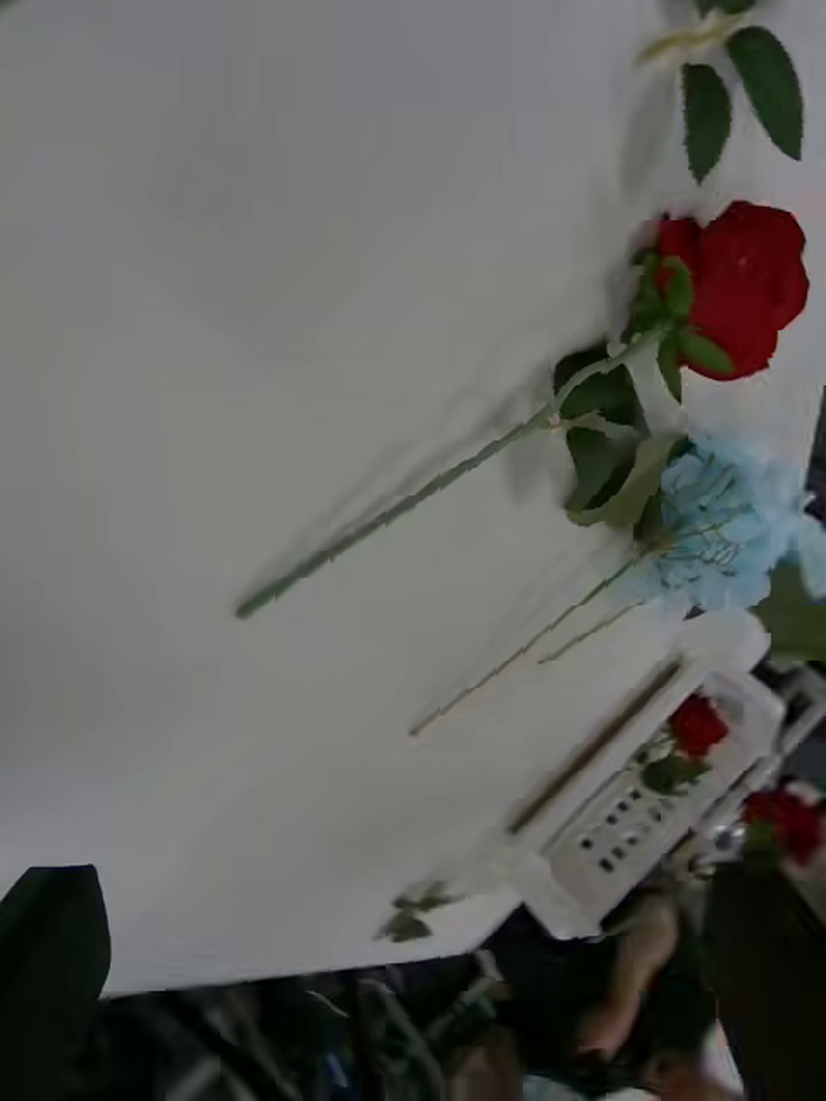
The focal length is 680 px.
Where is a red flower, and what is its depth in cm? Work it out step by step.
Location: (699, 723)
Endpoints: (678, 746), (715, 708)
Size in pixels = √((715 - 678)² + (746 - 708)²) = 53 px
True size ≈ 7.1 cm
Depth = focal length × true size / size in pixels = 680 × 7.1 / 53 = 91.1 cm
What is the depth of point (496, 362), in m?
0.31
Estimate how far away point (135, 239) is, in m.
0.19
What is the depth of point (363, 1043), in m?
1.34
